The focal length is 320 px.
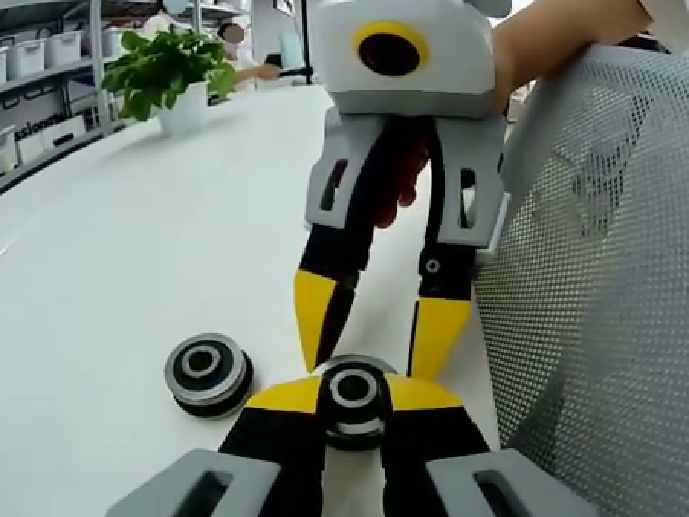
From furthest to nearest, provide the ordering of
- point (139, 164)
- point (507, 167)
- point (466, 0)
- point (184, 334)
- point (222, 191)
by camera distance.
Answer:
point (139, 164), point (222, 191), point (507, 167), point (184, 334), point (466, 0)

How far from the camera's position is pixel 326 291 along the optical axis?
142 millimetres

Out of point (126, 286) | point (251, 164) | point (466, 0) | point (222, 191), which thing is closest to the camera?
point (466, 0)

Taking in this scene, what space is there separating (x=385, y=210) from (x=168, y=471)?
0.510 feet

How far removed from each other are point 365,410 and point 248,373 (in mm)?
59

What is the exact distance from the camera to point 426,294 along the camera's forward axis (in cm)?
12.6

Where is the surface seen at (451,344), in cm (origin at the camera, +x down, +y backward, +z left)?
(3.5, -12.2, -4.2)

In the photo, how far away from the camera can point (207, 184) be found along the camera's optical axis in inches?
15.26

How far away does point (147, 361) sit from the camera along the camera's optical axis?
0.516 feet

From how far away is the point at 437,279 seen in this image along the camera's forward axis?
126mm

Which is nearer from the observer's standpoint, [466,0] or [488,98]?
[466,0]

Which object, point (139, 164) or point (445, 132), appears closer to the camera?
point (445, 132)

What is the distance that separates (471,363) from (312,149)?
16.72 inches

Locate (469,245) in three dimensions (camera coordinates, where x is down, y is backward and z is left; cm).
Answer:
(-0.5, -12.4, -5.1)

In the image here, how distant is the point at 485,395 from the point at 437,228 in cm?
8.5

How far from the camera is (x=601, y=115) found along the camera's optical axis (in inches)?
5.83

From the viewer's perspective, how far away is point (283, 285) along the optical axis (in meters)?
0.216

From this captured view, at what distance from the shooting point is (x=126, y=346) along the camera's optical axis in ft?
0.541

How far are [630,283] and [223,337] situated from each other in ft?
0.673

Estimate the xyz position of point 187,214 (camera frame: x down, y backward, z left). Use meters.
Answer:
(-0.043, -0.313, 0.168)

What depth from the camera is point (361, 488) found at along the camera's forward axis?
10.5 centimetres

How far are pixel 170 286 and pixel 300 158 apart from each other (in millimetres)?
297

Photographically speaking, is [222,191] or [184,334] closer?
[184,334]
